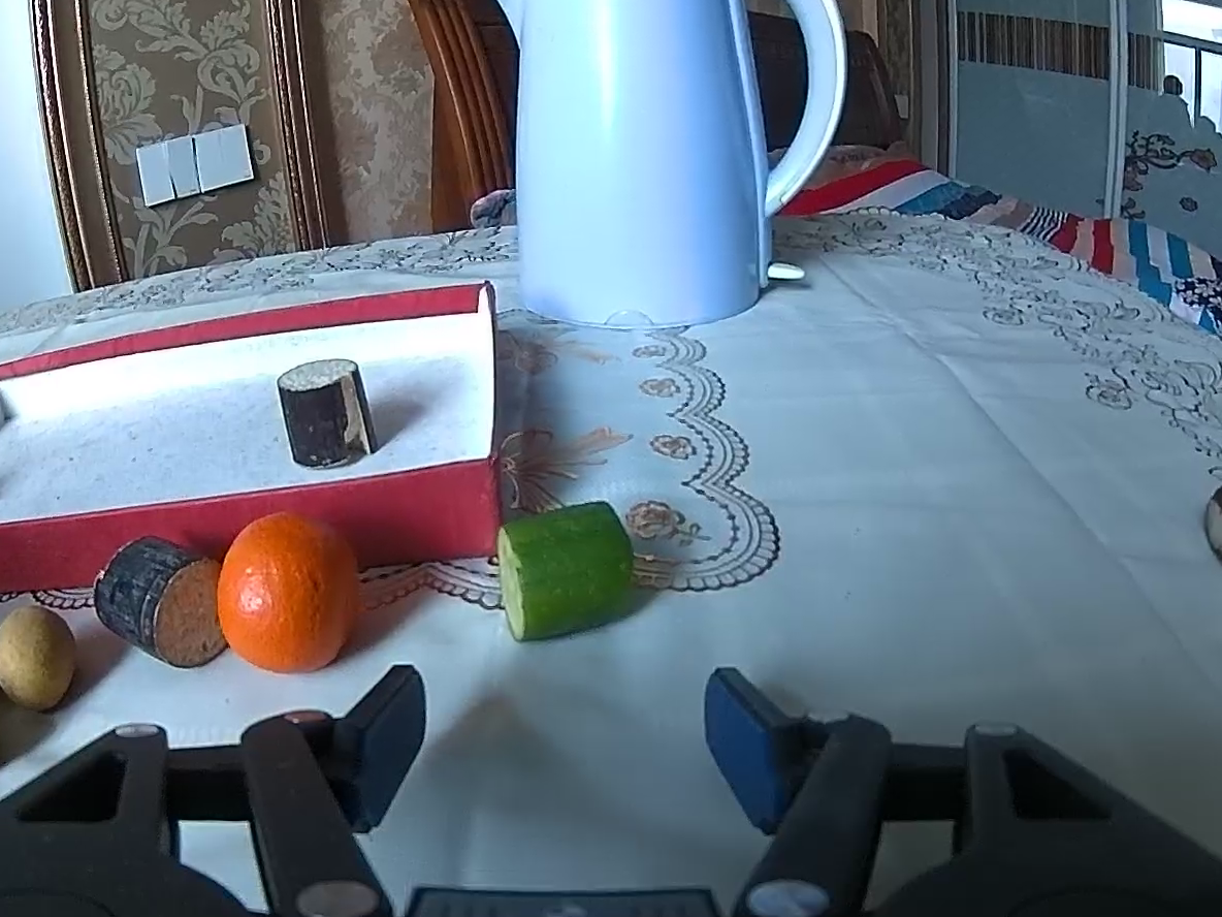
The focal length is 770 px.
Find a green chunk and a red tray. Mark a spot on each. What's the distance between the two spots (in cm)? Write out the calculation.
Green chunk: at (566, 565), depth: about 19.6 cm
Red tray: at (67, 453), depth: about 33.7 cm
Difference in the image plane: about 25.7 cm
Depth difference = 33.7 - 19.6 = 14.1 cm
Total distance = sqrt(difference in the image plane^2 + depth difference^2) = sqrt(25.7^2 + 14.1^2) = 29.3 cm
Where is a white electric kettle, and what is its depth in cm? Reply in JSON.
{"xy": [651, 192], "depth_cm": 40.3}
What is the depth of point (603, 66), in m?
0.376
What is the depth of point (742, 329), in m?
0.410
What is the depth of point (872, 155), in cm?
177.9
